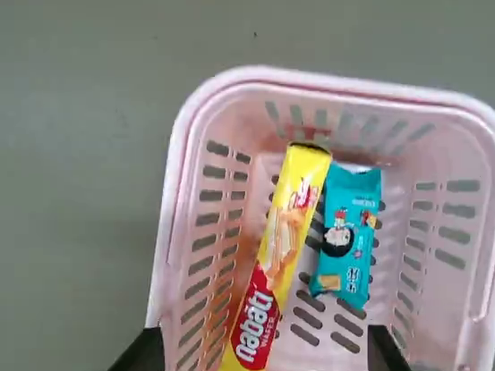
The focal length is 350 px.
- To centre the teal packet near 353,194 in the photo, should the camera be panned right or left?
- Right
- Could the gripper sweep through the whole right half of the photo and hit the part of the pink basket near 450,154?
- Yes
